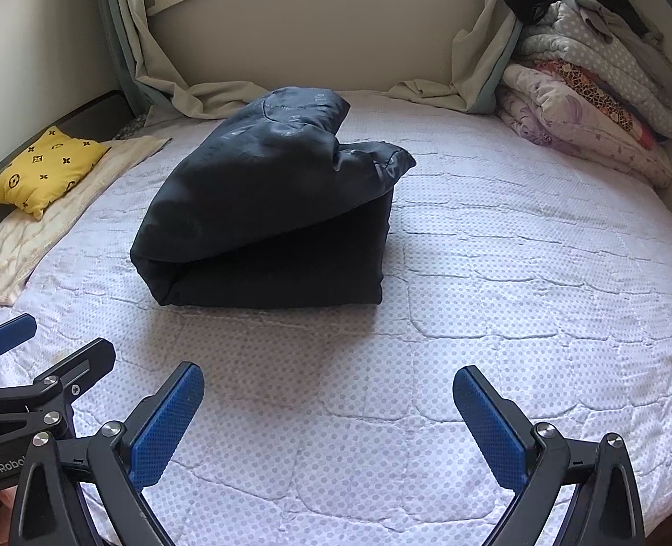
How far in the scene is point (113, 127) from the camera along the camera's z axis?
0.854 m

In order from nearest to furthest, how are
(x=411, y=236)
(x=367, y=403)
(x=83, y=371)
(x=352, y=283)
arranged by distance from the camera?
(x=83, y=371), (x=367, y=403), (x=352, y=283), (x=411, y=236)

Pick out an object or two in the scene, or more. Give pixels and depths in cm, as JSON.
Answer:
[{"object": "jacket", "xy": [272, 200], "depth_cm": 19.0}]

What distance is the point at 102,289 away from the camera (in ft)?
1.025

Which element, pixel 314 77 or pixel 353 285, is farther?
pixel 314 77

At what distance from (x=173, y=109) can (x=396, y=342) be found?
3.436 ft

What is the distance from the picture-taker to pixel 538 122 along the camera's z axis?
20.52 inches

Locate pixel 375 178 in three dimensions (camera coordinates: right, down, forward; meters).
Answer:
(0.028, -0.065, 0.197)

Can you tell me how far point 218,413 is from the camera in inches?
7.96

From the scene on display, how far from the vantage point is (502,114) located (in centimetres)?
67.0

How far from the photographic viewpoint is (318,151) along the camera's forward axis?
0.554ft

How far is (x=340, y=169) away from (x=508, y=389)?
0.202m

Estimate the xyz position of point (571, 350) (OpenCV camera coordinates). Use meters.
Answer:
(0.211, 0.066, 0.196)

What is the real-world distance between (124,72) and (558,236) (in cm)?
144.8

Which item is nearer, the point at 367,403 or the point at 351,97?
the point at 367,403

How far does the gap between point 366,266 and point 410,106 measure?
712 mm

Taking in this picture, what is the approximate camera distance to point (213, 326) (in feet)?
0.869

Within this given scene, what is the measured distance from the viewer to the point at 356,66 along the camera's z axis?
823 millimetres
